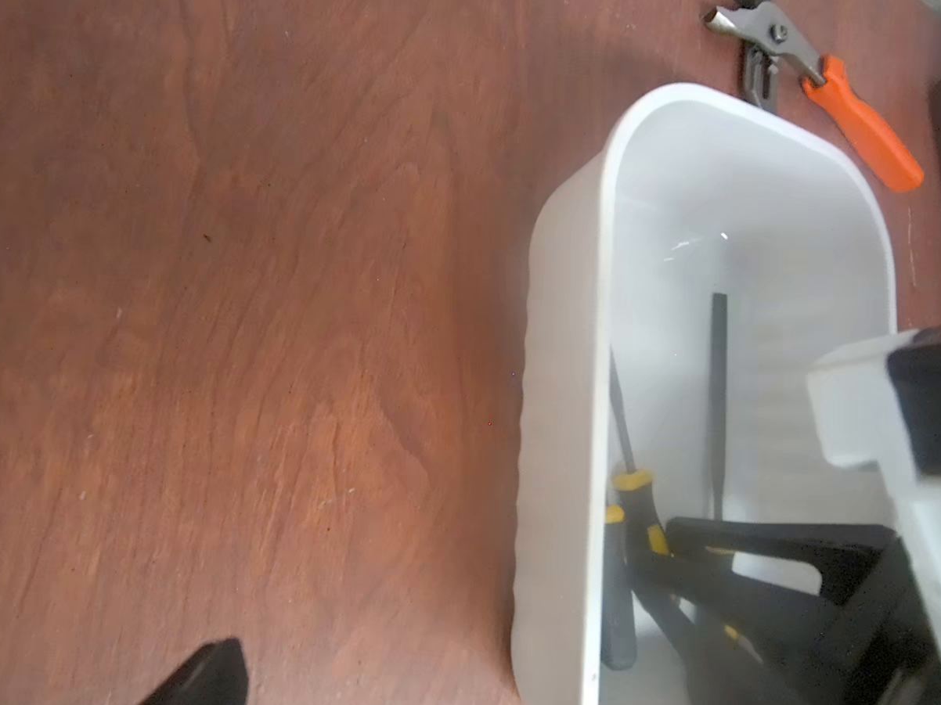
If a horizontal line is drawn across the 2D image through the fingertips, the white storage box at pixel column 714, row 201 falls above it.
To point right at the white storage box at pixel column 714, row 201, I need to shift 117 millimetres right and 31 millimetres up.
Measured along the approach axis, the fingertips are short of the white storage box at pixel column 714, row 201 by 198 millimetres.
